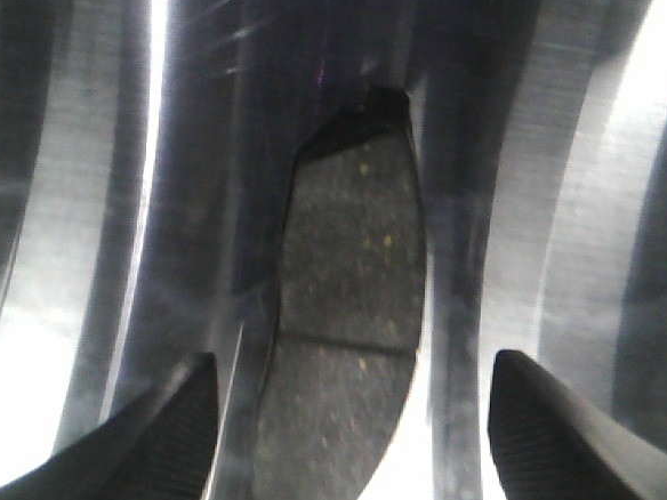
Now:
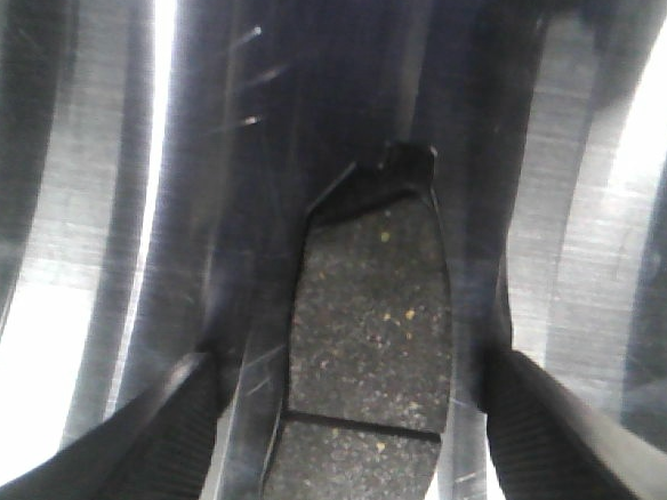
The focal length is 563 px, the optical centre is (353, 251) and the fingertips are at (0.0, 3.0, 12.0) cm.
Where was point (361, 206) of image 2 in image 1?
[343, 142]
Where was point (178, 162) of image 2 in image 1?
[178, 104]
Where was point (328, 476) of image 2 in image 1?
[316, 393]
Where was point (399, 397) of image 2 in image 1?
[378, 318]
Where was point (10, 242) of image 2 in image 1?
[23, 180]
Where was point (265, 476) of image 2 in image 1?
[260, 395]
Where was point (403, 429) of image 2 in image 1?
[383, 349]
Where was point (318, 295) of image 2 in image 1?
[305, 223]
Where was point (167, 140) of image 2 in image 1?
[166, 84]
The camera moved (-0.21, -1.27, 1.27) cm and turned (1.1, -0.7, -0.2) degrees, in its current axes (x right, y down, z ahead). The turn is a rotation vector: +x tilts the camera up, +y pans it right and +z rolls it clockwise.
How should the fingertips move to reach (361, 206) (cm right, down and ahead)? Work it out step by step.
In image 1: (343, 142)
Lens distortion: small
Without the rotation = (343, 142) rotated by (-1.1, 0.7, 0.2) degrees = (350, 153)
Shift in y = 153 − 206 = -53 px
Pixels from centre = 153 − 251 = -98 px
Depth = (focal length × move down − pixels from centre × move ahead) / shift = (563 × (-1.27) − (-98) × 1.27) / (-53) = (-715.01 − (-124.46)) / (-53) = -590.55 / (-53) = 11.1 cm
Right of the camera = (x − centre x) × depth / focal length = (361 − 353) × 11.1 / 563 = 0.2 cm
Down from the camera = (y − centre y) × depth / focal length = (206 − 251) × 11.1 / 563 = -0.9 cm
Offset = (right, down, depth) − fingertips = (0.2, -0.9, 11.1) − (0.0, 3.0, 12.0) = (0.2, -3.9, -0.9) cm
Between the fingers? no
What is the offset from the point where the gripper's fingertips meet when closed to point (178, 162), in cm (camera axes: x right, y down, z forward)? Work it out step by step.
In image 1: (178, 104)
Lens distortion: small
Without the rotation = (178, 104) rotated by (-1.1, 0.7, 0.2) degrees = (187, 115)
Shift in y = 115 − 162 = -47 px
Pixels from centre = 115 − 251 = -136 px
Depth = (focal length × move down − pixels from centre × move ahead) / shift = (563 × (-1.27) − (-136) × 1.27) / (-47) = (-715.01 − (-172.72)) / (-47) = -542.29 / (-47) = 11.5 cm
Right of the camera = (x − centre x) × depth / focal length = (178 − 353) × 11.5 / 563 = -3.6 cm
Down from the camera = (y − centre y) × depth / focal length = (162 − 251) × 11.5 / 563 = -1.8 cm
Offset = (right, down, depth) − fingertips = (-3.6, -1.8, 11.5) − (0.0, 3.0, 12.0) = (-3.6, -4.8, -0.5) cm
Between the fingers? no
